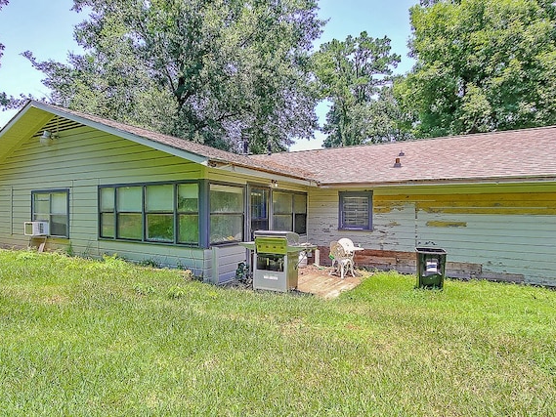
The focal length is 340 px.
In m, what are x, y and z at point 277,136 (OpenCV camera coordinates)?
(-0.08, -4.45, 21.11)

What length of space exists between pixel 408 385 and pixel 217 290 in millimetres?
3761

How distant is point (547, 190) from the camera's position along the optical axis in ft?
23.9

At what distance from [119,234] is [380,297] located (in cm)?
602

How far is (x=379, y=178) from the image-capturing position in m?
8.65

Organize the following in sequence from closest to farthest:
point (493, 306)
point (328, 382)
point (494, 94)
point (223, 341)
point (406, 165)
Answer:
point (328, 382), point (223, 341), point (493, 306), point (406, 165), point (494, 94)

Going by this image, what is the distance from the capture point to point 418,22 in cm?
2086

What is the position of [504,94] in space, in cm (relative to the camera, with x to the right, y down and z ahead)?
(1062, -537, 1654)

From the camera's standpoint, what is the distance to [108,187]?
8.27 meters

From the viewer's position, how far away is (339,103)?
25.9 m

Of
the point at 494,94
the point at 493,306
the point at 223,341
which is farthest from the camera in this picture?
the point at 494,94

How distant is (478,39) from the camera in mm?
17307

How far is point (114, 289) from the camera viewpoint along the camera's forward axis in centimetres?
550

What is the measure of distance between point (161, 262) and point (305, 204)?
4.46 m

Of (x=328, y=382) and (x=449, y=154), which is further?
(x=449, y=154)

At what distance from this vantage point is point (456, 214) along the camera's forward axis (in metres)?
8.21

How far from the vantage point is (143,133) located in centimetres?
749

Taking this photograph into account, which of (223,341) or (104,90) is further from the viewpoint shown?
(104,90)

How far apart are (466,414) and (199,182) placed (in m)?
5.50

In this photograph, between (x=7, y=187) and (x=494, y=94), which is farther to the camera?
(x=494, y=94)

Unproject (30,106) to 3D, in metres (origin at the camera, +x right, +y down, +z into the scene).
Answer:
(-6.29, -2.58, 8.48)

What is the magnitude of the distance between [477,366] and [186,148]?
17.7ft

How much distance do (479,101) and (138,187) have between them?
1637 cm
